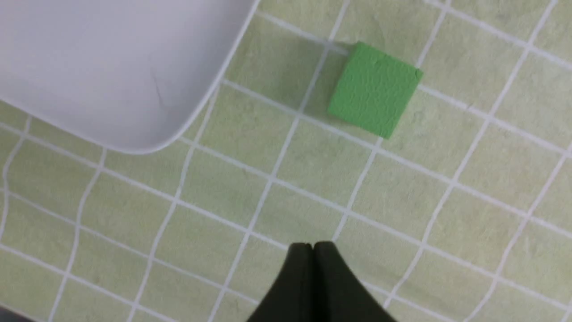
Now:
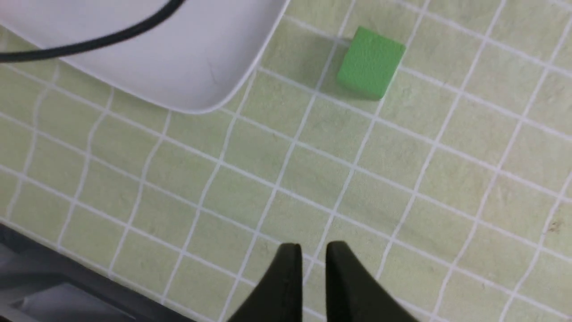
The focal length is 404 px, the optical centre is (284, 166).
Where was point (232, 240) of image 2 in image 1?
[195, 294]
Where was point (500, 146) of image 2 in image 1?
[535, 187]
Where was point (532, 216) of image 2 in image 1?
[564, 271]
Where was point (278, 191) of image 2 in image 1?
[251, 236]
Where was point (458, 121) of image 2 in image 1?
[483, 156]
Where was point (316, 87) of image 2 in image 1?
[300, 108]
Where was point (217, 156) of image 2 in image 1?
[172, 193]
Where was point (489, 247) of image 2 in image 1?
[509, 305]
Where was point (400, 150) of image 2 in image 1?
[407, 190]
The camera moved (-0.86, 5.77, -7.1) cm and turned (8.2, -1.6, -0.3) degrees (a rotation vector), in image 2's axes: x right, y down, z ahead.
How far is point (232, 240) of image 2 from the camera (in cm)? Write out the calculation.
Same point in image 1: (195, 294)
Lens distortion: small
With the camera's turn undone = (195, 294) rotated by (-8.2, 1.6, 0.3) degrees = (201, 360)
Disparity in y = 360 - 240 = 120 px
Pixels from centre = 360 - 166 = 194 px
Depth = (focal length * move down - pixels from centre * move ahead) / disparity = (404 * 5.77 - 194 * (-7.1)) / 120 = (2331.08 - (-1377.4)) / 120 = 3708.48 / 120 = 30.9 cm
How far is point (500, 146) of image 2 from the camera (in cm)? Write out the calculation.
Same point in image 1: (535, 187)
Lens distortion: small
With the camera's turn undone = (535, 187) rotated by (-8.2, 1.6, 0.3) degrees = (555, 248)
Disparity in y = 248 - 146 = 102 px
Pixels from centre = 248 - 166 = 82 px
Depth = (focal length * move down - pixels from centre * move ahead) / disparity = (404 * 5.77 - 82 * (-7.1)) / 102 = (2331.08 - (-582.2)) / 102 = 2913.28 / 102 = 28.6 cm
